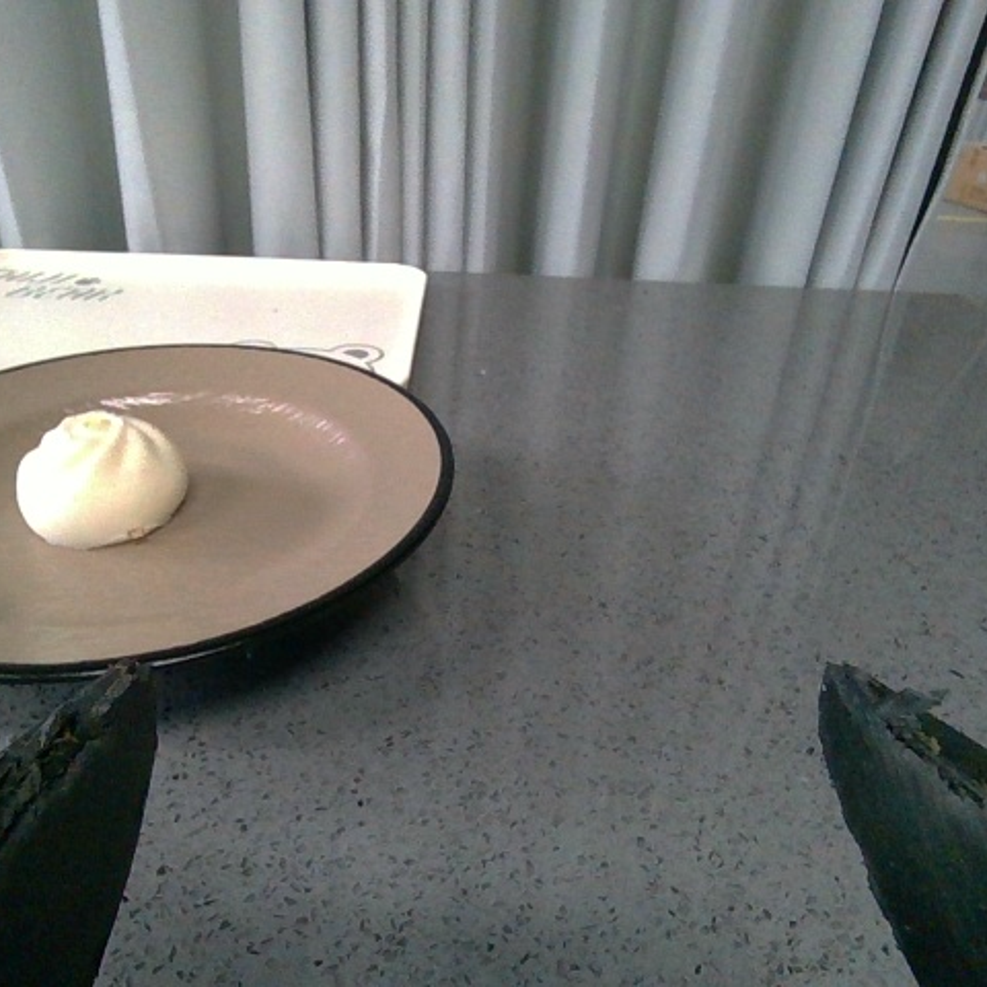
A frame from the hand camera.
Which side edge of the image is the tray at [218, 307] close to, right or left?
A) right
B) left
B

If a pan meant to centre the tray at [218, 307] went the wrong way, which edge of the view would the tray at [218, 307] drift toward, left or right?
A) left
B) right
A

